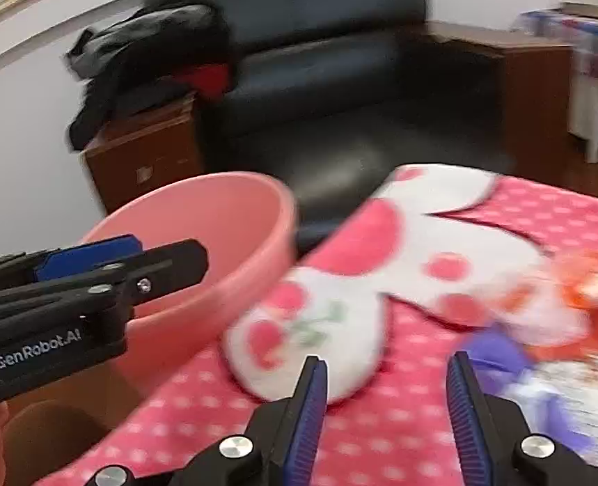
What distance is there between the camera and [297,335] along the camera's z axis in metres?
0.272

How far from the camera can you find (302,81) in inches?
40.59

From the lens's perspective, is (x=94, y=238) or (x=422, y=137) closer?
(x=94, y=238)

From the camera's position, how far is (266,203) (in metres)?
0.399

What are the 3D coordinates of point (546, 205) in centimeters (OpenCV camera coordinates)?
(19.9, -3.2, 30.6)

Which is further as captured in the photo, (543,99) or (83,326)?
(543,99)

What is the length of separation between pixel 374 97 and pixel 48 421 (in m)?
1.026

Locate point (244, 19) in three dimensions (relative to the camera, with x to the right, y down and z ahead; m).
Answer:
(-0.163, -0.571, 1.003)

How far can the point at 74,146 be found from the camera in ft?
2.965

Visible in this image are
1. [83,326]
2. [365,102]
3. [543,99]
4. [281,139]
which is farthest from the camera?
[365,102]

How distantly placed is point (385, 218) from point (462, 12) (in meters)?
1.366

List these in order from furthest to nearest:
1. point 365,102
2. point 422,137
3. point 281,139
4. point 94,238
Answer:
point 365,102, point 281,139, point 422,137, point 94,238

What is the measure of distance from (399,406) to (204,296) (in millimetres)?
140

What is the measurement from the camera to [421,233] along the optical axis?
32.3 cm

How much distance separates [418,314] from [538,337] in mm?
87

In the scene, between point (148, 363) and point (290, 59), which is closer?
point (148, 363)

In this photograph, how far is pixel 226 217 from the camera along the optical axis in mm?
451

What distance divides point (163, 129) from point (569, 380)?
0.591 metres

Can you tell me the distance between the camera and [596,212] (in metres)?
0.280

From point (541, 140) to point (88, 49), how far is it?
0.944 metres

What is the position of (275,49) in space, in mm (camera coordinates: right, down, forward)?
(-79, -504, 1047)

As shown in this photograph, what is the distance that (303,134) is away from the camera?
0.985 meters

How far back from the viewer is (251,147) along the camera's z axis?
985 mm
